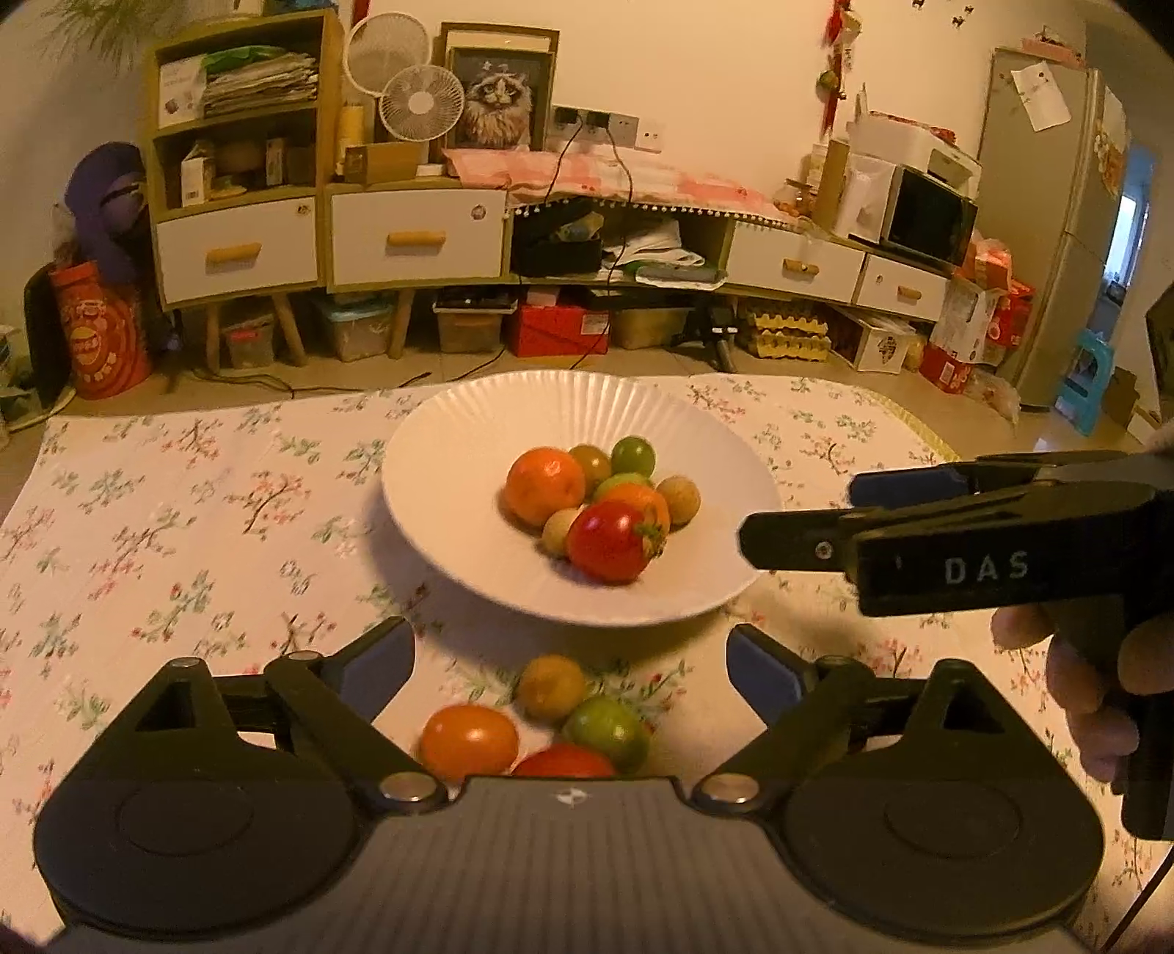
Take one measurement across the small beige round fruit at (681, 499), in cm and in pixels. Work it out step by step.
Real span: about 2.5 cm
Edge pixels: (671, 476), (690, 520)
Apparent span = sqrt((690 - 671)^2 + (520 - 476)^2) = 48 px
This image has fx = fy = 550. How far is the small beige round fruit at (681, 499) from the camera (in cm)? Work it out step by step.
Distance = focal length * real span / apparent span = 550 * 2.5 / 48 = 28.6 cm
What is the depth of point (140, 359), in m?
0.984
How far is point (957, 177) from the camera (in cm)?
113.7
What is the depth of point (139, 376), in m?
0.994
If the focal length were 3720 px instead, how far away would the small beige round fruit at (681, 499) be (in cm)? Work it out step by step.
Distance = focal length * real span / apparent span = 3720 * 2.5 / 48 = 193.8 cm
